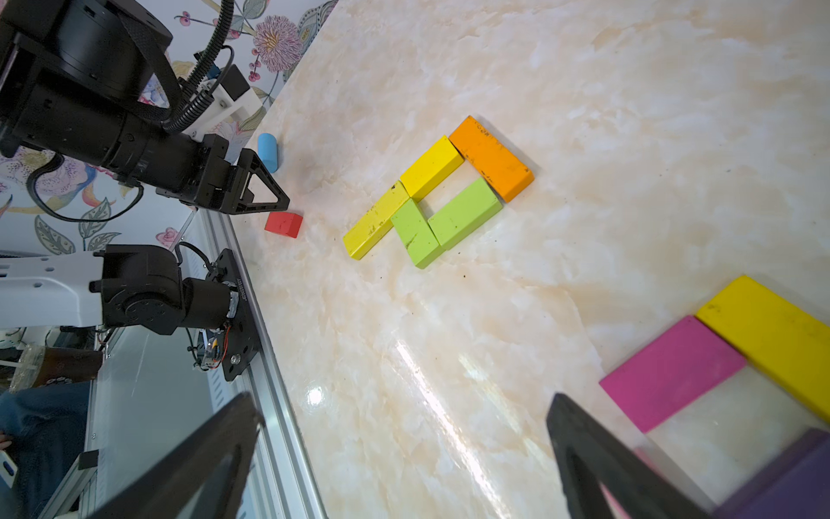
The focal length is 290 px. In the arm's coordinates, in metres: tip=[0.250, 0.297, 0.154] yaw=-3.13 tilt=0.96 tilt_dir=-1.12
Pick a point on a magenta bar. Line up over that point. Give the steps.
Magenta bar: at (669, 373)
Where the gripper would land: (512, 393)
Error right in the picture ≈ 0.088 m
Error up in the picture ≈ 0.013 m
Picture right, in the arm's axes = (cos(yaw), sin(yaw)) = (cos(-3.13), sin(-3.13)) = (-1.000, -0.012)
Picture up, in the arm's axes = (-sin(yaw), cos(yaw)) = (0.012, -1.000)
Move = error right * picture right + error up * picture up = 0.088 * (-1.000, -0.012) + 0.013 * (0.012, -1.000) = (-0.088, -0.014) m
Target = tip + move = (0.250, 0.297) + (-0.088, -0.014) = (0.162, 0.283) m
Length of the move = sqrt((-0.088)^2 + (-0.014)^2) = 0.089 m
Lined up already (within 0.02 m)? 0.089 >= 0.02, so no
